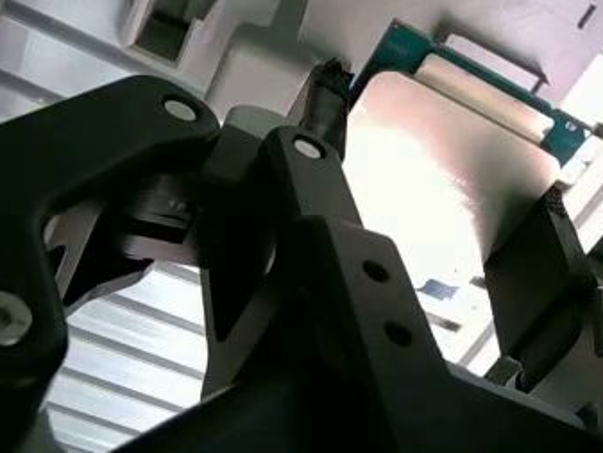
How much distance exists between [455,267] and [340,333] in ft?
0.28

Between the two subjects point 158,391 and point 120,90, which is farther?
point 158,391

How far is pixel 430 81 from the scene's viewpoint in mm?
156

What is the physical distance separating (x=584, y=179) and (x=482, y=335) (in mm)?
129

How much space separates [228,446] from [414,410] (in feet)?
0.06

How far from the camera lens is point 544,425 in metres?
0.09

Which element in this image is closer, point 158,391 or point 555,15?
point 555,15

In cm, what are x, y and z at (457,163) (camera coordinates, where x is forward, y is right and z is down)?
(15.4, 3.4, -1.4)

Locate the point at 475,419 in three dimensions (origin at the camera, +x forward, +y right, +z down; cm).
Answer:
(8.0, 2.0, 2.2)

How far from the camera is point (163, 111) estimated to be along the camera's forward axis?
11.1 cm

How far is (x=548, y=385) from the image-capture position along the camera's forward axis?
0.12m

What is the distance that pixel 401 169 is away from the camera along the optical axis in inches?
6.13

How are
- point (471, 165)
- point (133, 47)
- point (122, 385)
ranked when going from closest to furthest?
point (471, 165)
point (133, 47)
point (122, 385)

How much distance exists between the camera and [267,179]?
112 mm

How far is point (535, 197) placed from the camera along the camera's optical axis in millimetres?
156

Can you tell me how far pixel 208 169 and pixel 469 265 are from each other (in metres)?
0.07

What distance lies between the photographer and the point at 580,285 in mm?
133

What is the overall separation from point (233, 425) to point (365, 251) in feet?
0.10

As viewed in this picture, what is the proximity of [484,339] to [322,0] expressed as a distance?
24.5 centimetres

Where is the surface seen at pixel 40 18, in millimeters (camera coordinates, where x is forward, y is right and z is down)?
(357, -128, -102)

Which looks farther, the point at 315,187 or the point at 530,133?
the point at 530,133

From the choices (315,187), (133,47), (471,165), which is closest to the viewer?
(315,187)

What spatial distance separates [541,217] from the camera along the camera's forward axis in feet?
0.50
